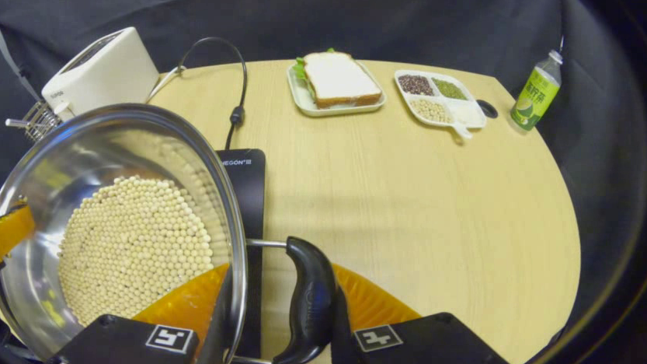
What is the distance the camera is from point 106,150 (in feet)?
0.551

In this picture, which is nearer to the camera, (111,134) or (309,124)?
(111,134)

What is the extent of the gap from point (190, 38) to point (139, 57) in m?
0.167

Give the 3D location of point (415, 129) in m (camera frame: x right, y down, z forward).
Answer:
(0.152, -0.092, 0.379)

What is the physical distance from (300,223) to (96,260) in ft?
0.746

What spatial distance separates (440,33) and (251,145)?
0.622 meters

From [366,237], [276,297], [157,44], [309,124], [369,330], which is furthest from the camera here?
[157,44]

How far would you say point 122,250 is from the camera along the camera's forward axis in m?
0.158

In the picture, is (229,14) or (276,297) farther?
(229,14)

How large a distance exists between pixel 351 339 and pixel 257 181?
19.8 centimetres

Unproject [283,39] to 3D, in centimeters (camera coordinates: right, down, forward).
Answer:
(-7.9, -38.5, 50.1)

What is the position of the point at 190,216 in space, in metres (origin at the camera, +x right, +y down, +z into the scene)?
(-0.108, 0.034, 0.184)

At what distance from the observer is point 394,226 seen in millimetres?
290

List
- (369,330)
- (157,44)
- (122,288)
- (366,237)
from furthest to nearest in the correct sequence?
(157,44), (366,237), (122,288), (369,330)

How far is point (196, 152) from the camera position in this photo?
14.1cm

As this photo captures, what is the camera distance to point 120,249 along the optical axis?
0.520 feet

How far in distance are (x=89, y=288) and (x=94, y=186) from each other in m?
0.122

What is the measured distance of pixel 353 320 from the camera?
0.279ft

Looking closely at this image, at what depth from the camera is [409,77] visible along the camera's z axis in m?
0.440

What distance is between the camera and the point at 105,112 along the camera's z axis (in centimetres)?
14.6

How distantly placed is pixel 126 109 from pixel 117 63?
0.262 metres

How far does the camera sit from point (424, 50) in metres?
0.573

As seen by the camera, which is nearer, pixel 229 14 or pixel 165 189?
pixel 165 189
